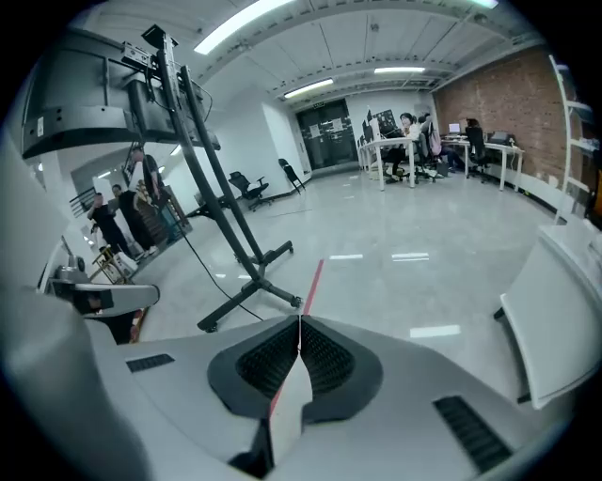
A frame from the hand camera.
Query: Give me the direct distance from the stand at 227,226 to the spot at 362,260.
Result: Around 0.81 m
Query: Calculate the distance from the spot at 372,175 to the spot at 213,233.
Result: Around 3.52 m
Query: Depth estimate for the spot at 177,187, please.
Result: Around 3.57 m
Query: depth from camera for the stand at 227,226
Result: Around 0.63 m
Query: distance from camera to the spot at 372,175?
Result: Around 2.72 m
Query: The spot at 371,180 is how far from the spot at 257,206?
Result: Around 2.74 m
Query: The spot at 213,233: less than 4 m from camera? Return a boolean.
Result: True
